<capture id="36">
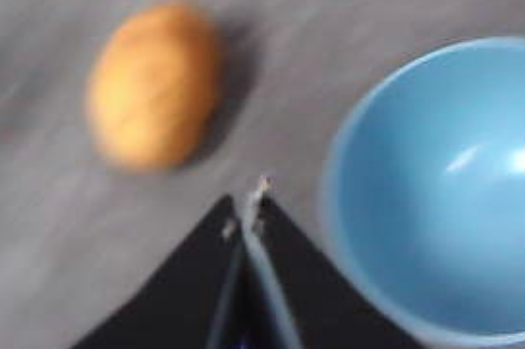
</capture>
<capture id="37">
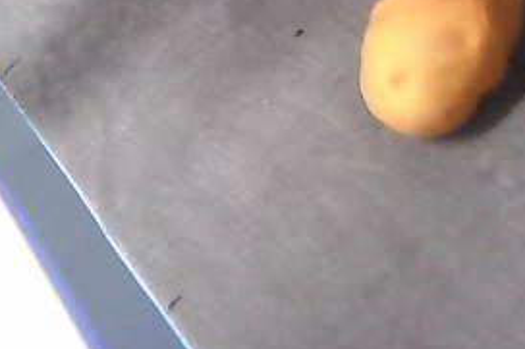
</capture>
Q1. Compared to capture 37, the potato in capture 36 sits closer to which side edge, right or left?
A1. left

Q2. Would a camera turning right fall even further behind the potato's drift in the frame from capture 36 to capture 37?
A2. no

